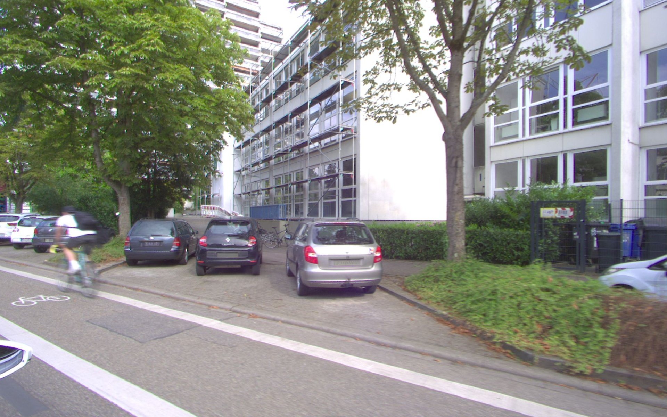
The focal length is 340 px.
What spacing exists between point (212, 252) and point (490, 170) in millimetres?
14599

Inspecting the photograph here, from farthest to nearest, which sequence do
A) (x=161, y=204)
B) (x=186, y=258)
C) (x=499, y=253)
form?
(x=161, y=204), (x=186, y=258), (x=499, y=253)

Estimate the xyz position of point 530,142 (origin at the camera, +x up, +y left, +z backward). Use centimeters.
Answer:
(322, -913, -1587)

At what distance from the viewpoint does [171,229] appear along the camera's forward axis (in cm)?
1020

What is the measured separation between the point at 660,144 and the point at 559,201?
6325 mm

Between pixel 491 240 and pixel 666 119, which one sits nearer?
pixel 491 240

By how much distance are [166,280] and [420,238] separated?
7715mm

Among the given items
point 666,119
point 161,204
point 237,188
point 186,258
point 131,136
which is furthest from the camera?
point 237,188

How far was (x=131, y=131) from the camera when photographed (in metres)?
13.6

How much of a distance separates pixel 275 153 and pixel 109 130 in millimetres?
10828

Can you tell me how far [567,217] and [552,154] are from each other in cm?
712

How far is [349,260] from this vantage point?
246 inches

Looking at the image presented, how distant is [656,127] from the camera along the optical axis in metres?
13.3

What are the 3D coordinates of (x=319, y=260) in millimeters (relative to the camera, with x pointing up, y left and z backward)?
(-786, 260, -6154)

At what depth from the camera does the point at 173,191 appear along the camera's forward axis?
67.8 feet

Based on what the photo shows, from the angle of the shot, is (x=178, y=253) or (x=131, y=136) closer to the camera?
(x=178, y=253)

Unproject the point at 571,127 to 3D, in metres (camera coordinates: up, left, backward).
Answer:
(3.54, -10.03, -14.41)

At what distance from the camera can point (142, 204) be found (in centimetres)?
2079

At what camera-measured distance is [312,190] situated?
19.6 meters

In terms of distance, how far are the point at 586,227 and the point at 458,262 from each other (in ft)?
15.9

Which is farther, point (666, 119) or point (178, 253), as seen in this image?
point (666, 119)

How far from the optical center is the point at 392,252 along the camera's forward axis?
12.3 meters

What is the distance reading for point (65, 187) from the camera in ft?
90.7
